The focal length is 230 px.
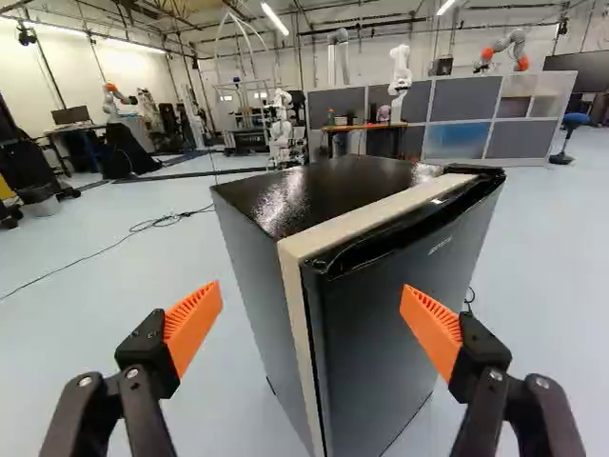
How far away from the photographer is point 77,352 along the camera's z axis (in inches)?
42.85

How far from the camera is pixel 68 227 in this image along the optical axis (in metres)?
2.58

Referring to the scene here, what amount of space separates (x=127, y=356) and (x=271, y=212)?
28.2 cm

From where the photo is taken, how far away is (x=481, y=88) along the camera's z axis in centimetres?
297.7

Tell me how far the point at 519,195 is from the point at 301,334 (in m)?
3.12

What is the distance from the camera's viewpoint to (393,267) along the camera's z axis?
0.30 m

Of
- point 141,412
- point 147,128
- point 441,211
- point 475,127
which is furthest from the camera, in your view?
point 147,128

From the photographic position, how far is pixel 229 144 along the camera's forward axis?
5.67 m

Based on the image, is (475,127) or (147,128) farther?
(147,128)

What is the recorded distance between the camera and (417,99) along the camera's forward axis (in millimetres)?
3128

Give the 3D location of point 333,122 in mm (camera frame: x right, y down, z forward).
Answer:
(281, -1618, 3160)

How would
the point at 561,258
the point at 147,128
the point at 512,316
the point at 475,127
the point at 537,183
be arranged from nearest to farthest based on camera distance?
the point at 512,316
the point at 561,258
the point at 537,183
the point at 475,127
the point at 147,128

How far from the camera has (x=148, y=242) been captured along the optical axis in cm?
208.2

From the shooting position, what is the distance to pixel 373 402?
461 mm

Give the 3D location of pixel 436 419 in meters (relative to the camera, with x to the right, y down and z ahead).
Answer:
(0.416, 0.612, 0.757)

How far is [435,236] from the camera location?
0.34 m

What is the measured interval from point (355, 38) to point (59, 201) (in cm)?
783.1

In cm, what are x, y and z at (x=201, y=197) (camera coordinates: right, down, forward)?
(-155.7, -56.6, 315.2)

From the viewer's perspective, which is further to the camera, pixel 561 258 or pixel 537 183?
pixel 537 183

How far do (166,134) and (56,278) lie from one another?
625.3 centimetres

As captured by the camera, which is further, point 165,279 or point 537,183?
point 537,183

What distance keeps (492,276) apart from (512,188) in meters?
1.96

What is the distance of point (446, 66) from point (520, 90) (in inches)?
40.57
